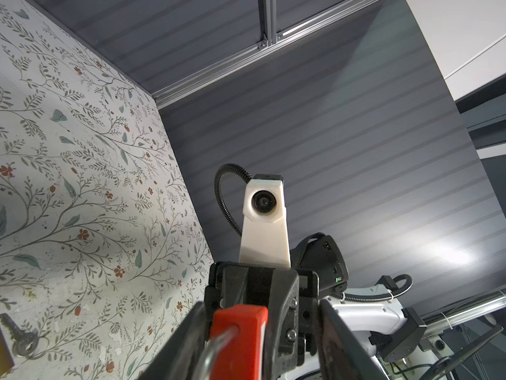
**Question:** How much lateral travel brings the tool tip in line with the key (centimeters)?
**Answer:** Approximately 22.5 cm left.

**Question:** Compute the up-down displacement of the key from the gripper's pointing axis in the end effector's frame. Give it in centimeters.
**Answer:** 12.6 cm down in the tool frame.

